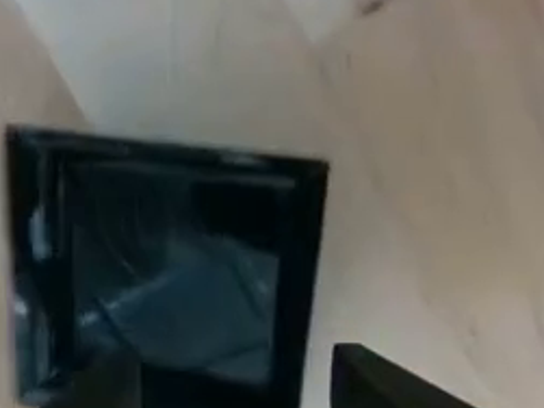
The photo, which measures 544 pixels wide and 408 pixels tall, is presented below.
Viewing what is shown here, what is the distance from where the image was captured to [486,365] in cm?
13.7

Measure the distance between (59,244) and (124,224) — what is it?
16 millimetres

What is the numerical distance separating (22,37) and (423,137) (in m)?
0.081

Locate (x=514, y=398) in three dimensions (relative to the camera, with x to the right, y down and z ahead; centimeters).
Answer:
(4.5, 3.7, 13.8)

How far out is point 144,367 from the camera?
14.8 centimetres

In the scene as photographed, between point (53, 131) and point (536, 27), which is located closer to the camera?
point (536, 27)

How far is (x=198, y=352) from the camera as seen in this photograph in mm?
145

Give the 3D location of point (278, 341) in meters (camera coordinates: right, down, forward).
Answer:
(0.001, 0.028, 0.141)

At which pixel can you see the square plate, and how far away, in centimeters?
(170, 294), 14.4 centimeters

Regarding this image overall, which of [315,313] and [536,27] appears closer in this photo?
[536,27]

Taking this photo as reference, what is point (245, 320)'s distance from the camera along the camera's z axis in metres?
0.142

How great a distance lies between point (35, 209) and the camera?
14.6 cm

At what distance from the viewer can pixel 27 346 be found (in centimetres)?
15.5

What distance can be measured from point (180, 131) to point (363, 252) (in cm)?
4.2

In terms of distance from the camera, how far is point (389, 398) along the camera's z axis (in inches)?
3.41

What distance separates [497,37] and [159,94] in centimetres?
6.1

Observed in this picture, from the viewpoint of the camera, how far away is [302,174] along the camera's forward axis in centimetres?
13.4
